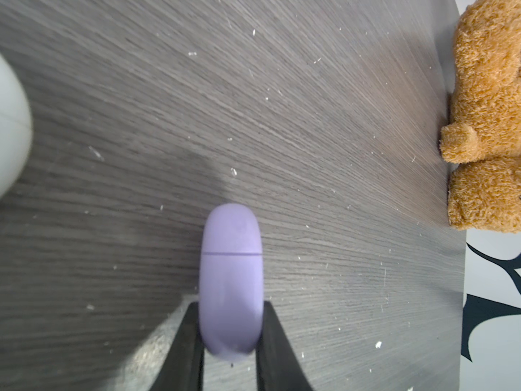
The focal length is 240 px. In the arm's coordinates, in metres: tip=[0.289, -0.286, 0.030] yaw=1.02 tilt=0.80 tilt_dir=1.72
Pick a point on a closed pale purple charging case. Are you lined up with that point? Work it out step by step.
Closed pale purple charging case: pixel (230, 272)
Going straight down, the gripper lands at: (199, 301)
Gap right in the picture ≈ -0.014 m, after correcting for the viewing angle (in raw pixels, the point is right of the landing spot)
Gap up in the picture ≈ 0.025 m
Picture right, in the arm's axes = (cos(yaw), sin(yaw)) = (cos(1.02), sin(1.02)) = (0.523, 0.852)
Picture up, in the arm's axes = (-sin(yaw), cos(yaw)) = (-0.852, 0.523)
Move = gap right · picture right + gap up · picture up = -0.014 · (0.523, 0.852) + 0.025 · (-0.852, 0.523) = (-0.029, 0.001) m
Target = tip + move = (0.289, -0.286) + (-0.029, 0.001) = (0.260, -0.285) m
Distance to move = √((-0.029)² + 0.001²) = 0.029 m
Lined up (within 0.02 m)? 0.029 ≥ 0.02, so no
